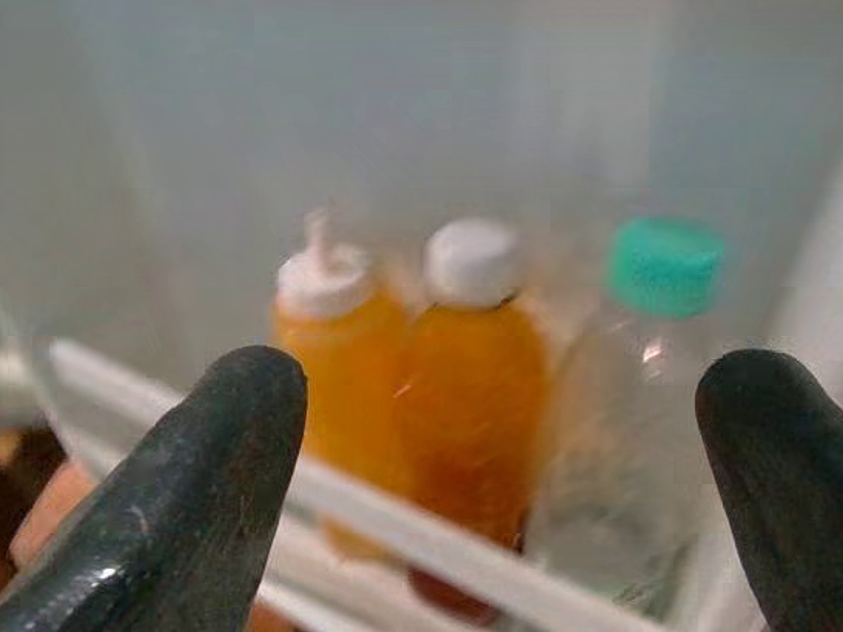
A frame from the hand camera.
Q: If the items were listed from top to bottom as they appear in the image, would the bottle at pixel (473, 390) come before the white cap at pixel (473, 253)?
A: No.
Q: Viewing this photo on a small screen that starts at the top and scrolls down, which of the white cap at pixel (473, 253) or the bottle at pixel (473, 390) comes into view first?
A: The white cap.
